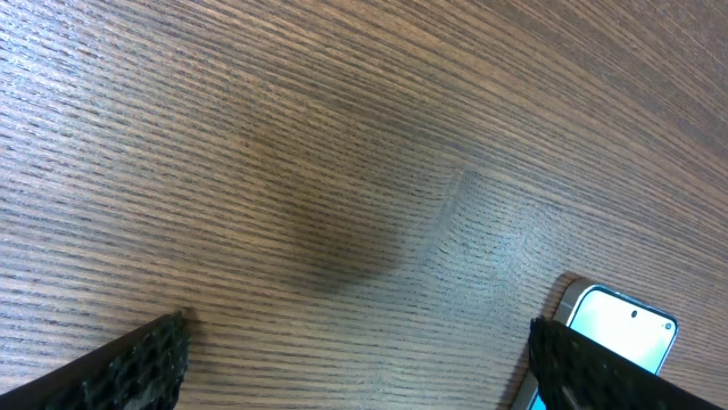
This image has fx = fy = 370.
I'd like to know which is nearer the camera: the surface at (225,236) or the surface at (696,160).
surface at (225,236)
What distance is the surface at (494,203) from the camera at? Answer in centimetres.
12.9
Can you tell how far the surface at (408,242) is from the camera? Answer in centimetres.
12.0
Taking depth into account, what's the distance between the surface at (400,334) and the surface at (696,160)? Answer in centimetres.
15.8
